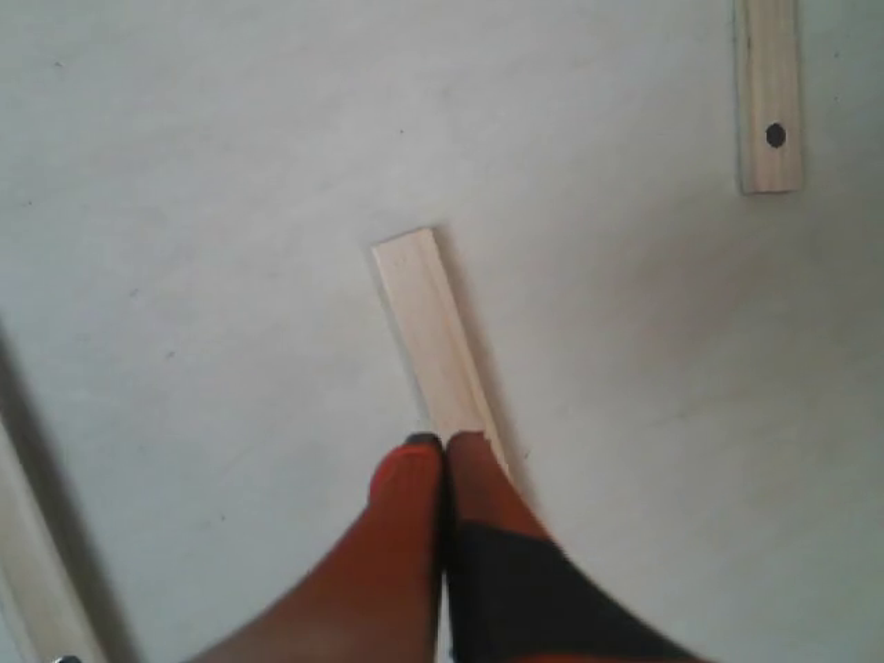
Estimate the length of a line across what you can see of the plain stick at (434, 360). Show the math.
Real size ≈ 1.7 cm
Edges: (412, 368), (468, 349)
Apparent size = √((468 − 412)² + (368 − 349)²) = 59 px
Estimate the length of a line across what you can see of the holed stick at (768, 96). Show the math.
Real size ≈ 2.1 cm
Edges: (737, 97), (802, 95)
Apparent size = √((802 − 737)² + (97 − 95)²) = 65 px
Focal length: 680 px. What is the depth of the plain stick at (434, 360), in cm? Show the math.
Depth = focal length × real size ÷ apparent size = 680 × 1.7 ÷ 59 = 19.6 cm
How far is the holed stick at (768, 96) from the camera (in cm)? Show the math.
Depth = focal length × real size ÷ apparent size = 680 × 2.1 ÷ 65 = 22.0 cm
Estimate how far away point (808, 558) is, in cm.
22.6
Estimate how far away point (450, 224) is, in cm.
19.6
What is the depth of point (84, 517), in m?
0.176
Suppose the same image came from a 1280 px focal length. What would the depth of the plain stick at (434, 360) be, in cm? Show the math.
Depth = focal length × real size ÷ apparent size = 1280 × 1.7 ÷ 59 = 36.9 cm
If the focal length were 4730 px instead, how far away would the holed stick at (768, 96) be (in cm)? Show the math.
Depth = focal length × real size ÷ apparent size = 4730 × 2.1 ÷ 65 = 152.8 cm
